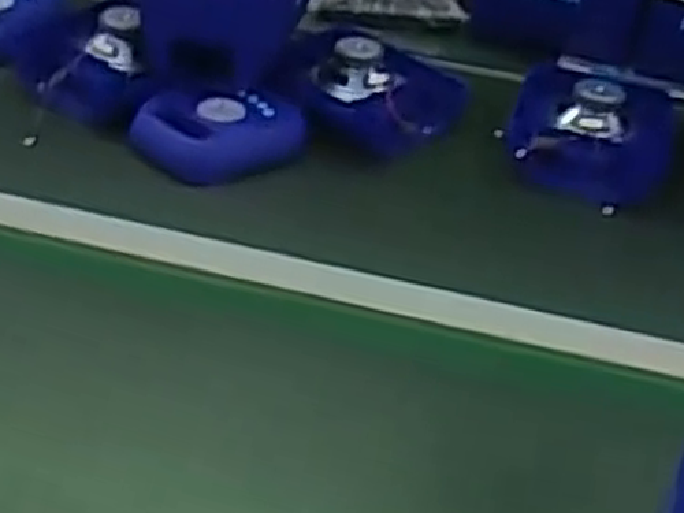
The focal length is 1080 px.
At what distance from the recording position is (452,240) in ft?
4.176

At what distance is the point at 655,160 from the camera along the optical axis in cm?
124.3

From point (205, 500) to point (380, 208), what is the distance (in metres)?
0.467

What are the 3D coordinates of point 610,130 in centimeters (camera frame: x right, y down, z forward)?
(30.9, -14.5, 125.3)

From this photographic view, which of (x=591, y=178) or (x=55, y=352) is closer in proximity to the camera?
(x=55, y=352)

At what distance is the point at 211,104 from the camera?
4.034 feet

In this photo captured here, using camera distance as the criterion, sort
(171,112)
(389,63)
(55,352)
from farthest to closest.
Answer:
1. (389,63)
2. (171,112)
3. (55,352)

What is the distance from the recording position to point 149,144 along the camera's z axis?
1.192m

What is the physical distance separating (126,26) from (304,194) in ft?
0.963

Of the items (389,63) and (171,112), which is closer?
(171,112)

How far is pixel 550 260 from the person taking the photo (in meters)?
1.265

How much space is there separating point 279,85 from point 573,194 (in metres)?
0.360

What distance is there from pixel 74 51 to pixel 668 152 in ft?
2.274

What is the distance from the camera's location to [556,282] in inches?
50.08

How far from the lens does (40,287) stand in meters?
0.982

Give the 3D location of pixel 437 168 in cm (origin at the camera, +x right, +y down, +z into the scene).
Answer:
(11.0, -10.2, 126.0)

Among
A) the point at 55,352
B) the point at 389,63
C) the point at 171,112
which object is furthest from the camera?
the point at 389,63

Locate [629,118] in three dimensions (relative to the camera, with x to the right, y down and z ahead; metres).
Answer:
(0.338, -0.162, 1.281)

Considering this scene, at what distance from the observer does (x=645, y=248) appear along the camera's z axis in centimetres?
125.8

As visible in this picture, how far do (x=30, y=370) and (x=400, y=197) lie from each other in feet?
1.606

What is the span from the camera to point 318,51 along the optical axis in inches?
54.98

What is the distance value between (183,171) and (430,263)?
30.8cm
